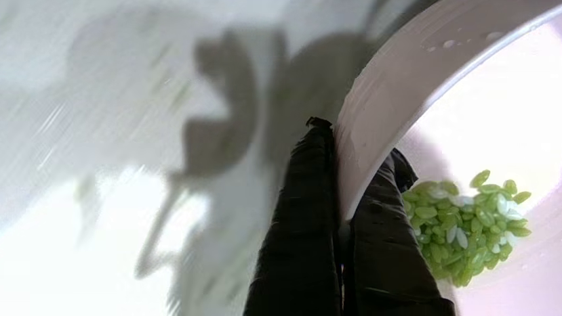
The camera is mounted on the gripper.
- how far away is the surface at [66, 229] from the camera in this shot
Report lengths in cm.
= 34.7
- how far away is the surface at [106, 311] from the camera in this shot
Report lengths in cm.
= 34.4
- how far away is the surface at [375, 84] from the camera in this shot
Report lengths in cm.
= 11.9
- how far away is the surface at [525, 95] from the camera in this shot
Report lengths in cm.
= 15.3
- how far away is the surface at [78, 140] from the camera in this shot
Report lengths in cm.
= 36.1
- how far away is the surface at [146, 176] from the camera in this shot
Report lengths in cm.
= 36.9
